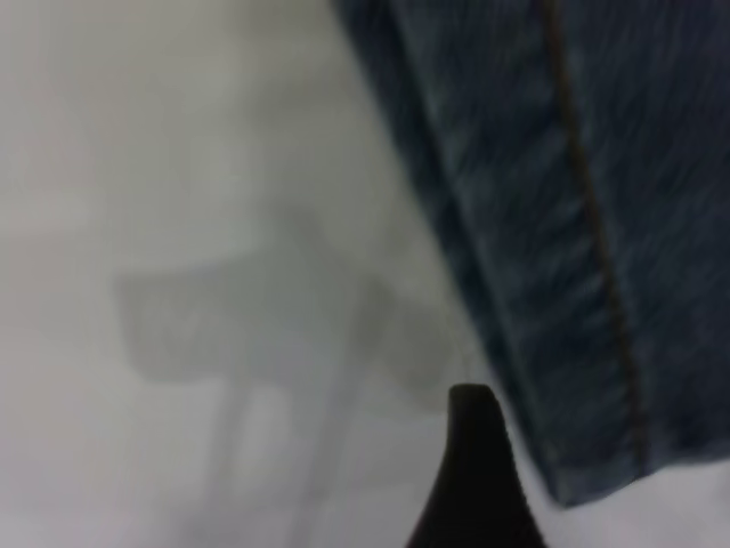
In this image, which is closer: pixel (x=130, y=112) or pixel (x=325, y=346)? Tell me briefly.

Looks like pixel (x=130, y=112).

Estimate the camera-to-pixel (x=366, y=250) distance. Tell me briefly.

Maybe 13.4 cm.

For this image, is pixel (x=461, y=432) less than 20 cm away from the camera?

Yes.

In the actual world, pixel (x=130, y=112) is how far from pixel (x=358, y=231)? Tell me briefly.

I get 4.4 cm.

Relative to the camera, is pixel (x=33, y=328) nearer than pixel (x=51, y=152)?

No.

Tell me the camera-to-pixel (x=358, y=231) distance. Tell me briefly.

Its depth is about 13.1 cm.

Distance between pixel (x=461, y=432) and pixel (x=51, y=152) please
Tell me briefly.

approx 8.4 cm

